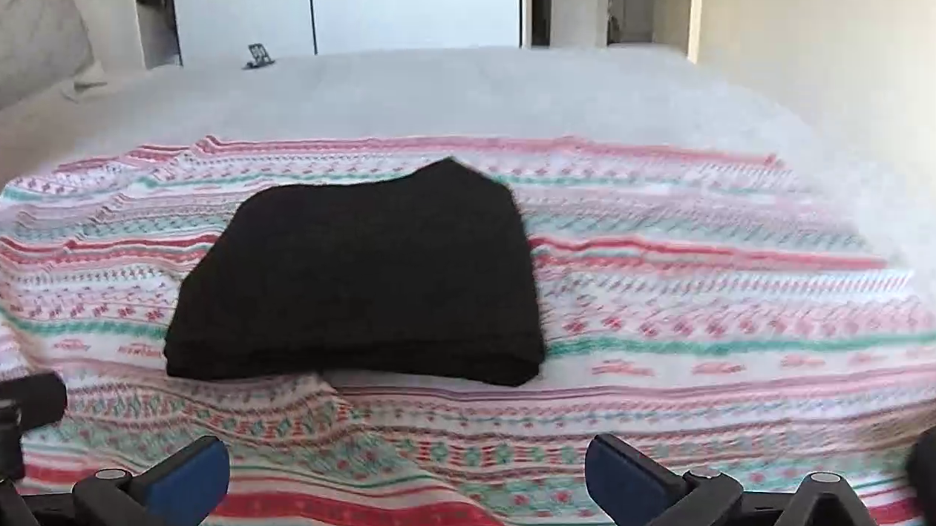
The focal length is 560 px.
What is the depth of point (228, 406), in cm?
32.0
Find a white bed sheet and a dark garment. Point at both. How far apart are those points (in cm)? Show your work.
White bed sheet: pixel (623, 93), depth ≈ 92.6 cm
Dark garment: pixel (409, 274), depth ≈ 38.8 cm
Offset across the image ≈ 54.8 cm
Depth offset = 92.6 - 38.8 = 53.8 cm
Straight-line distance = √(offset across the image² + depth offset²) = √(54.8² + 53.8²) = 76.8 cm
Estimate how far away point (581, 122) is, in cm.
77.2
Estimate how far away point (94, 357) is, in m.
0.36
